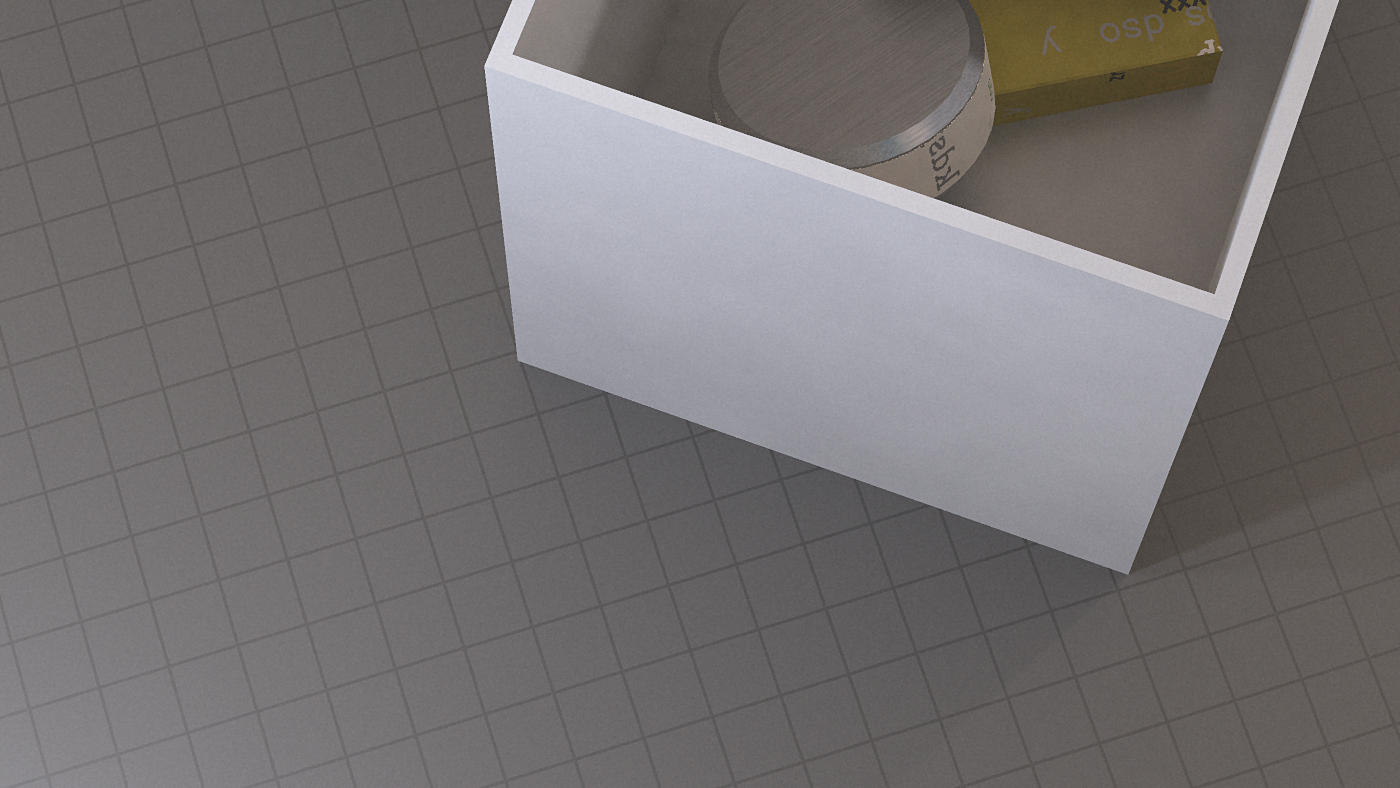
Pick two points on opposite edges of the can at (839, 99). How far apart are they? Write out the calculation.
Real size ≈ 8.5 cm
Opposite edges: (711, 99), (994, 99)
Apparent size = 994 − 711 = 283 px
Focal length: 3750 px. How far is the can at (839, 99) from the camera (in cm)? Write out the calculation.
Depth = focal length × real size ÷ apparent size = 3750 × 8.5 ÷ 283 = 112.6 cm
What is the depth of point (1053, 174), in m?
1.186
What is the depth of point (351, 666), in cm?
113.4
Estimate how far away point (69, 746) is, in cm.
112.5
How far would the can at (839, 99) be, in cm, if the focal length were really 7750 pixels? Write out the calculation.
Depth = focal length × real size ÷ apparent size = 7750 × 8.5 ÷ 283 = 232.8 cm
